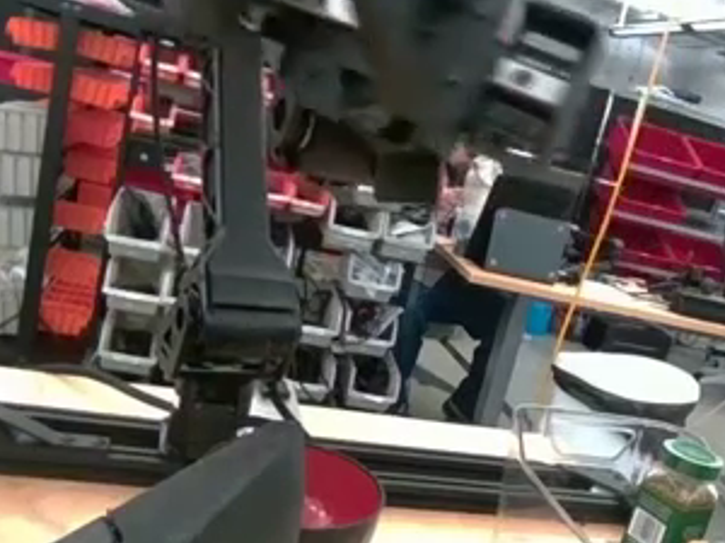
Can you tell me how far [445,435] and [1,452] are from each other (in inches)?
15.10

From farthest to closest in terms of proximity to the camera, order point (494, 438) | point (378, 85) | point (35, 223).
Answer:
point (35, 223) → point (494, 438) → point (378, 85)

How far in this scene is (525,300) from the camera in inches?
98.71

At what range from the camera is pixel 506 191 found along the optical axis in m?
2.213

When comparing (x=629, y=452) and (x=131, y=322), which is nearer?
(x=629, y=452)

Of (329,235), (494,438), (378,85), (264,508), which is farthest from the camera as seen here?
(329,235)

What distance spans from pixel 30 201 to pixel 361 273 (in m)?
1.092

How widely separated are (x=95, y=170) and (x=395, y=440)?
6.831 ft

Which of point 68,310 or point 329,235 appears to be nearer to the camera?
point 329,235

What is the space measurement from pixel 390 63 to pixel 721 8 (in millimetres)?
5394

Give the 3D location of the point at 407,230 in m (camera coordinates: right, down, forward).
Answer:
(0.135, -0.116, 2.262)

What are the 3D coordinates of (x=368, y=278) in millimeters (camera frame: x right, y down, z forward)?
(24, 23, 2259)

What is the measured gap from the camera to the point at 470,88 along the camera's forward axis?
262 mm

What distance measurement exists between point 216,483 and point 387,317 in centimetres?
222.5

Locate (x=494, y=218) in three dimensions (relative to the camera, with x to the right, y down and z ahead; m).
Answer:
(0.383, -0.151, 2.234)

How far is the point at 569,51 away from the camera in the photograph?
0.278 m

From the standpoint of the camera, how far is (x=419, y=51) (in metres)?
0.253

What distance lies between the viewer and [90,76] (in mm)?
2440

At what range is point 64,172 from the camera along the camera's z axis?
2556 millimetres

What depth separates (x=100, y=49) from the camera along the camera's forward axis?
243.0 centimetres

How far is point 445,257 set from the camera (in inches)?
91.86

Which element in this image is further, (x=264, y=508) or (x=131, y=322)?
(x=131, y=322)

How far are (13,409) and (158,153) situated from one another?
1790 mm
